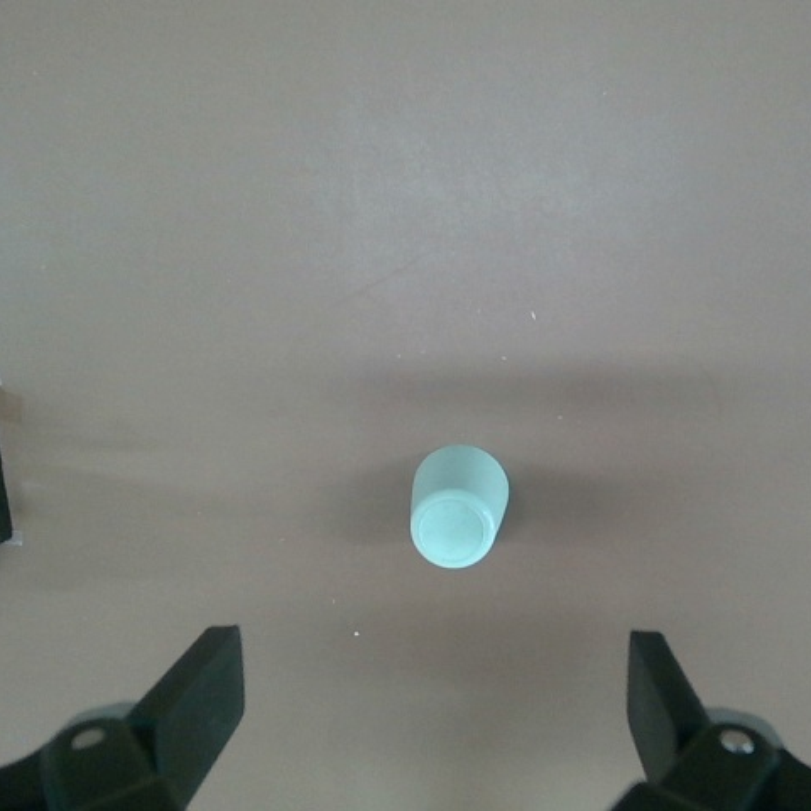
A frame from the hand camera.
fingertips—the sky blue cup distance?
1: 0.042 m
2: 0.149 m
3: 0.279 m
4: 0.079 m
3
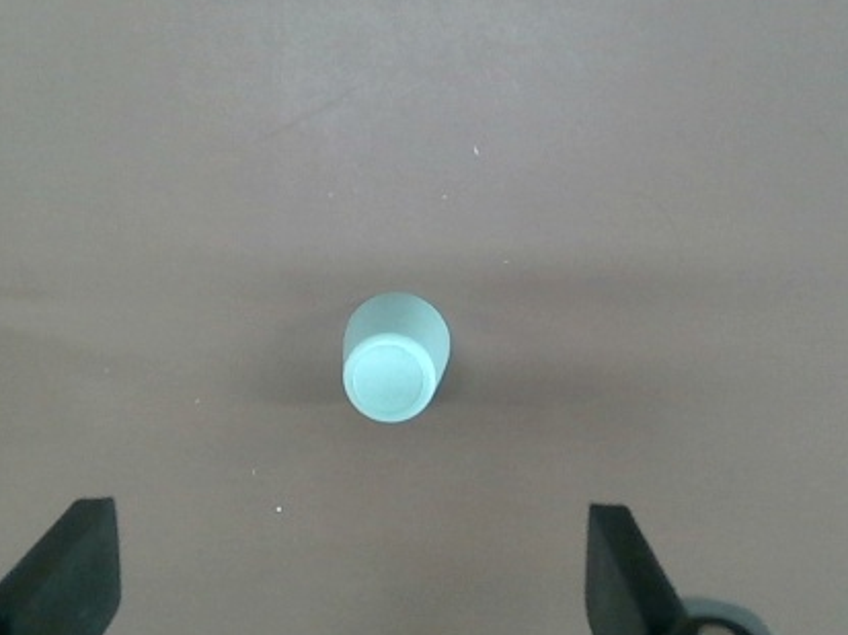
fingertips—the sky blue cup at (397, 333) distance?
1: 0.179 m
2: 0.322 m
2
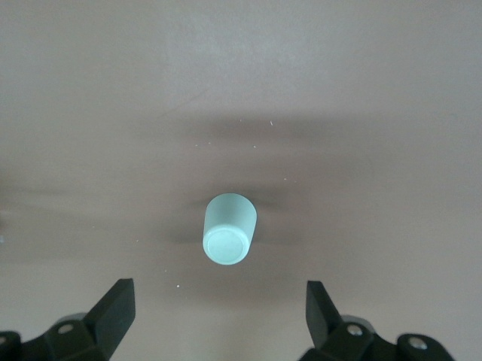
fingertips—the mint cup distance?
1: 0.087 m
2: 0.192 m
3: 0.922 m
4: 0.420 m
2
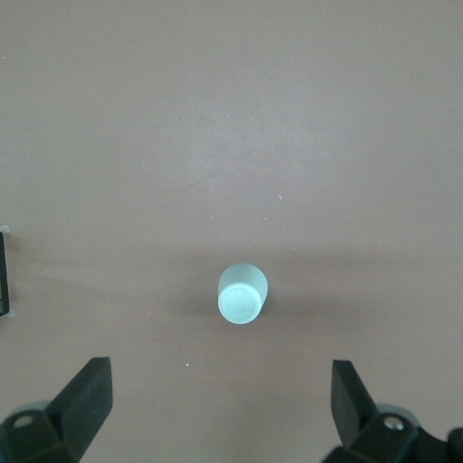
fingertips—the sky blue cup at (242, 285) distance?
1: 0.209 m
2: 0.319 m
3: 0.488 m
2
